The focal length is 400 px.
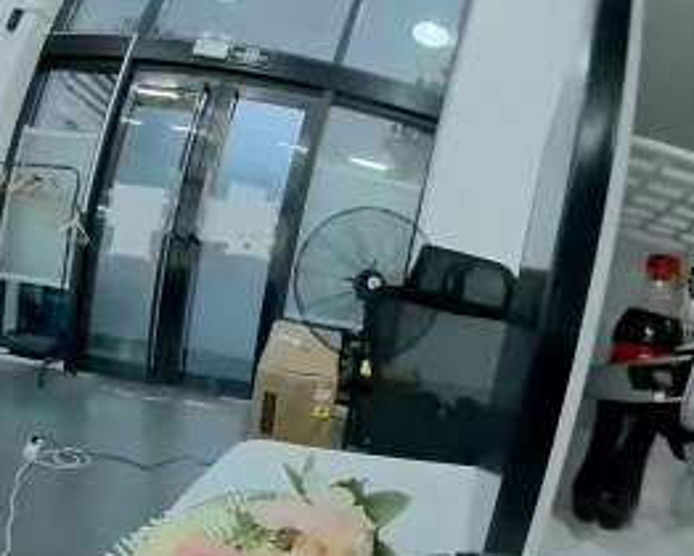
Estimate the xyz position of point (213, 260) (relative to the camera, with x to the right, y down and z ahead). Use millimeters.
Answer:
(-1027, -146, 3169)

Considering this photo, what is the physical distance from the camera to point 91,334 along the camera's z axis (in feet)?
10.009

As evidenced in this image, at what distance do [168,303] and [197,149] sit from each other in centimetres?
119.3

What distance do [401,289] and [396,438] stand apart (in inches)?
15.90

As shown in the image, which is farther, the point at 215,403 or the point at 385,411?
the point at 215,403

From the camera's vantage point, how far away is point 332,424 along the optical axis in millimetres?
2283

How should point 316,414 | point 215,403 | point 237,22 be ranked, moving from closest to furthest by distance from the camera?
point 316,414 < point 215,403 < point 237,22

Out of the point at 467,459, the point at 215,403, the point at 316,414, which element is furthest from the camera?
the point at 215,403

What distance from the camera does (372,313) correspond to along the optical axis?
1.074 m

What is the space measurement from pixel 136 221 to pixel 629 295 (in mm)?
3428

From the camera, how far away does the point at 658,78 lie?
0.260 metres

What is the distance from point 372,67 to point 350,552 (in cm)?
361.2

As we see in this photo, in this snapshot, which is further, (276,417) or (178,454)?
(276,417)

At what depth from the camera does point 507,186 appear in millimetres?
2948

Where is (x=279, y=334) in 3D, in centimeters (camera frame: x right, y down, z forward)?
(-47.3, 38.4, 280.8)

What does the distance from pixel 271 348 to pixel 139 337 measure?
124.2 cm

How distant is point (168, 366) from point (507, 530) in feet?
10.900

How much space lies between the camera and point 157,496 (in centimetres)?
153.8

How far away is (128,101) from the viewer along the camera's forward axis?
3172 millimetres

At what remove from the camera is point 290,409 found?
90.35 inches

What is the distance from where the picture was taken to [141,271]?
10.226ft

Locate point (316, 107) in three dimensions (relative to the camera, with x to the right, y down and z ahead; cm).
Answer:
(-27.3, -136.8, 325.4)
